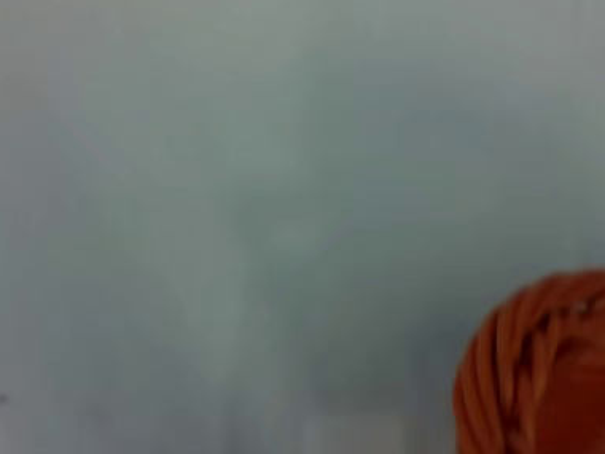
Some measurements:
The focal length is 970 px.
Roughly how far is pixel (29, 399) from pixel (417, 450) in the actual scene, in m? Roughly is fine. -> approx. 0.11 metres
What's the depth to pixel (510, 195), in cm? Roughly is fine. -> approx. 33 centimetres
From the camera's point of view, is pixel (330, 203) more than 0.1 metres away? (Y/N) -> Y
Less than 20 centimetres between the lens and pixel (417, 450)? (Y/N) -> N
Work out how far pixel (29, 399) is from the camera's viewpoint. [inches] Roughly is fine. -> approx. 10 inches
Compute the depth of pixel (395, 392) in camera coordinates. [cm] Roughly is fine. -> approx. 28 centimetres
